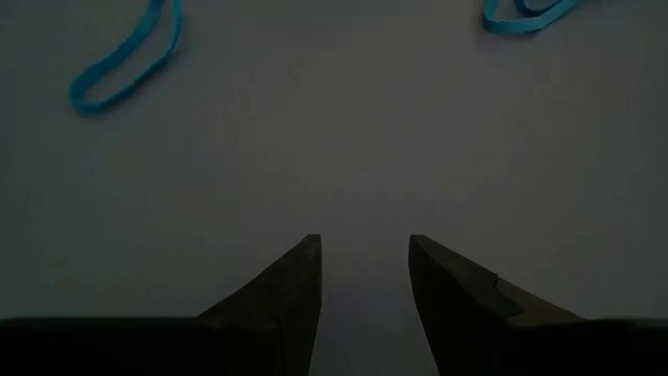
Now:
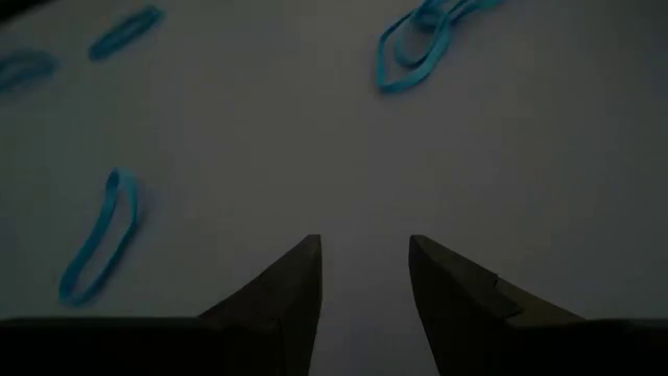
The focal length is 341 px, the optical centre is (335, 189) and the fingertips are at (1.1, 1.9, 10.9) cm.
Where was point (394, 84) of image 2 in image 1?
[503, 23]
